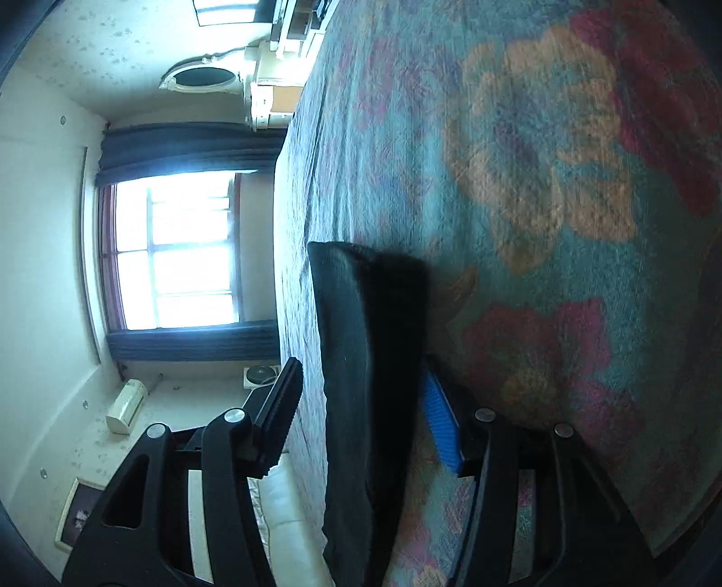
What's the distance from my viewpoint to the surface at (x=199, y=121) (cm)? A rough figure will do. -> 234cm
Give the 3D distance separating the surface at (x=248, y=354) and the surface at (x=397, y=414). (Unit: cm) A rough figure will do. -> 340cm
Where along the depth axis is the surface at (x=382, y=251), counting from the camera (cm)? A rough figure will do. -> 19cm
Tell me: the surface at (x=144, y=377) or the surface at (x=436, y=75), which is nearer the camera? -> the surface at (x=436, y=75)
